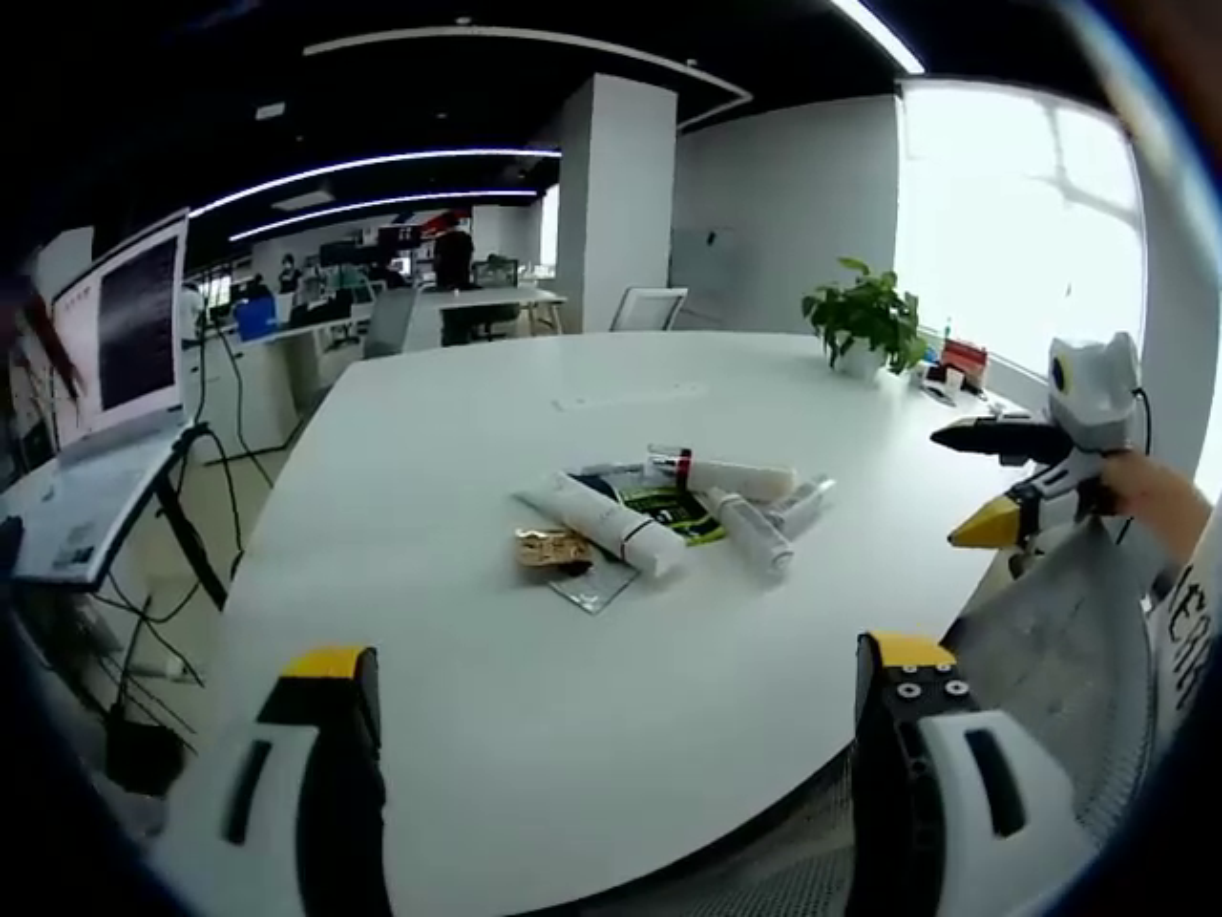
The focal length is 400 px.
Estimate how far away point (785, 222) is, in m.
2.500
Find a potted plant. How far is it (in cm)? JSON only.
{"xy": [863, 319], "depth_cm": 88.0}
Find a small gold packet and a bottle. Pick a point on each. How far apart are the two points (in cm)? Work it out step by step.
Small gold packet: at (541, 545), depth ~ 33.4 cm
Bottle: at (770, 553), depth ~ 31.5 cm
Offset across the image ~ 19.3 cm
Depth offset = 33.4 - 31.5 = 1.9 cm
Straight-line distance = sqrt(offset across the image**2 + depth offset**2) = sqrt(19.3**2 + 1.9**2) = 19.4 cm
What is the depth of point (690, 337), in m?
1.274
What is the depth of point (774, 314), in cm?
283.6
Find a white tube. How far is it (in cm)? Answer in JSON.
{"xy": [642, 543], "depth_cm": 31.5}
